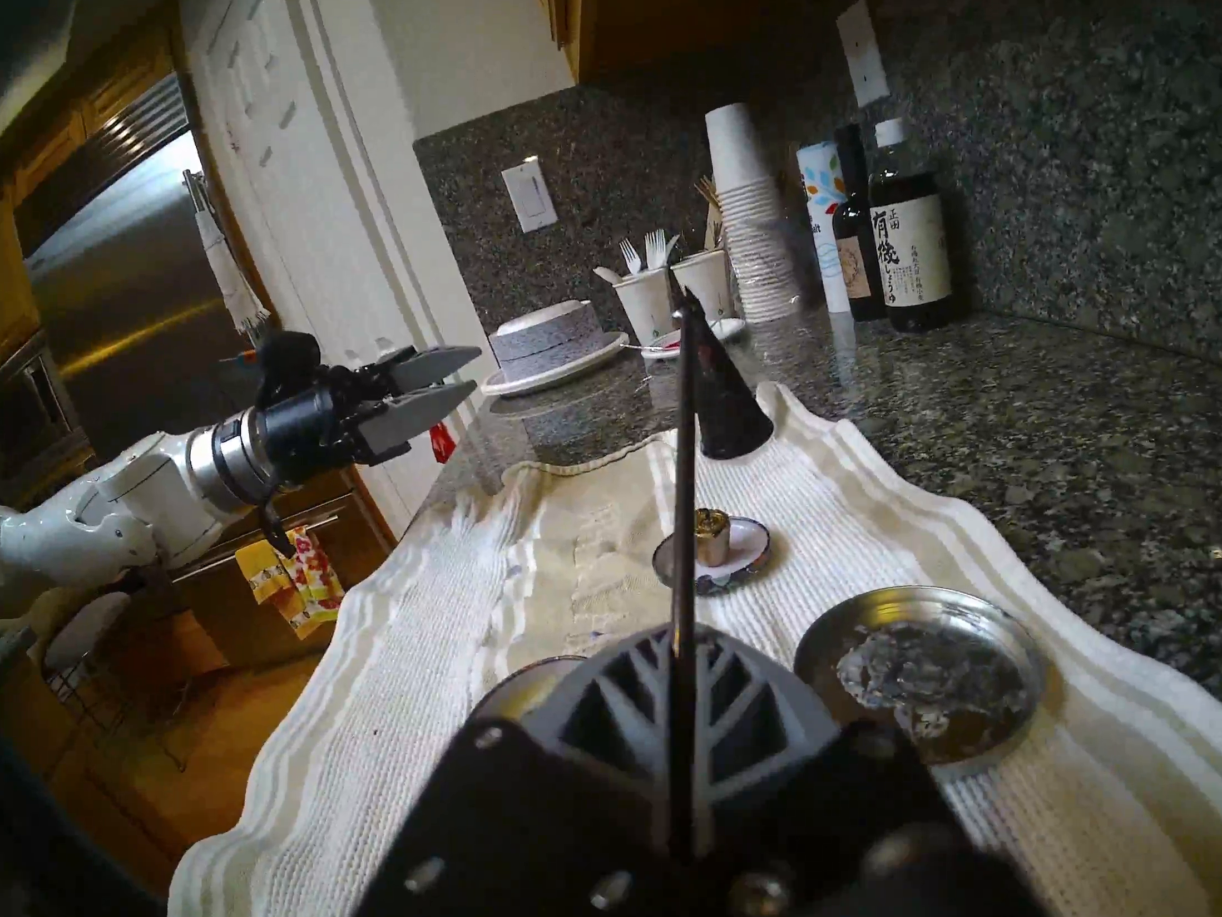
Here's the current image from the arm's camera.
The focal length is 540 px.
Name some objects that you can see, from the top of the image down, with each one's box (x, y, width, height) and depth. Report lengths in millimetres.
1. stack of bowls: [705, 103, 99, 220], 735 mm
2. dark glass bottle: [869, 119, 87, 214], 499 mm
3. dark glass bottle: [832, 124, 54, 198], 596 mm
4. white plastic fork: [646, 229, 34, 41], 950 mm
5. black cone: [680, 290, 93, 170], 195 mm
6. small round plate: [641, 317, 106, 43], 790 mm
7. small round plate: [652, 516, 119, 79], 278 mm
8. yellow patterned towel: [235, 527, 109, 113], 1816 mm
9. round metal tray: [794, 586, 256, 194], 190 mm
10. small round plate: [794, 586, 256, 194], 190 mm
11. small round plate: [468, 655, 117, 66], 193 mm

